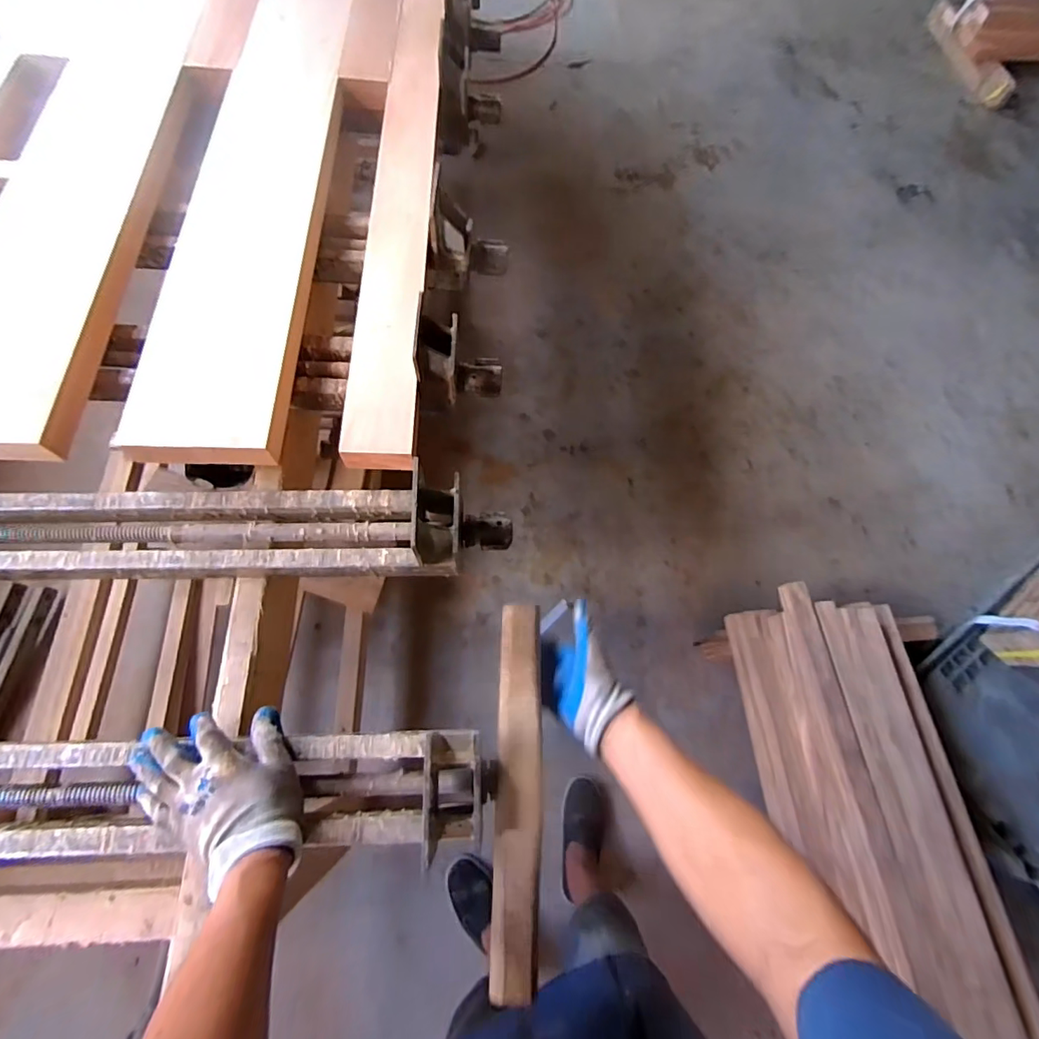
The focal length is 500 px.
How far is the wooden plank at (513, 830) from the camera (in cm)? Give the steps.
Edges: (523, 604), (513, 1006)
Real size ≈ 44.3 cm
Size in the image = √((523 − 513)² + (1006 − 604)²) = 402 px
Depth = focal length × real size ÷ size in the image = 500 × 44.3 ÷ 402 = 55.1 cm
